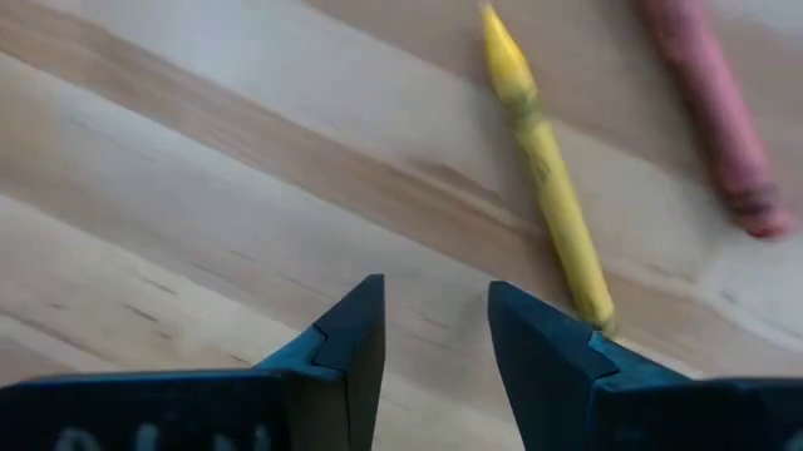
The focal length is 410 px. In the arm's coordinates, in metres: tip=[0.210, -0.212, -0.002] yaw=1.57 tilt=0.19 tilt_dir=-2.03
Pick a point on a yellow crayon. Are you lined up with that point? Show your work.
Yellow crayon: pixel (542, 176)
Spot straight below the gripper: (450, 285)
Offset right in the image ~ 0.022 m
Offset up in the image ~ 0.032 m
Image right, in the arm's axes = (cos(yaw), sin(yaw)) = (cos(1.57), sin(1.57)) = (0.001, 1.000)
Image up, in the arm's axes = (-sin(yaw), cos(yaw)) = (-1.000, 0.001)
Move = offset right * image right + offset up * image up = 0.022 * (0.001, 1.000) + 0.032 * (-1.000, 0.001) = (-0.032, 0.022) m
Goal = tip + move = (0.210, -0.212) + (-0.032, 0.022) = (0.178, -0.190) m
Distance to move = sqrt((-0.032)**2 + 0.022**2) = 0.039 m
Lined up (within 0.02 m)? 0.039 >= 0.02, so no
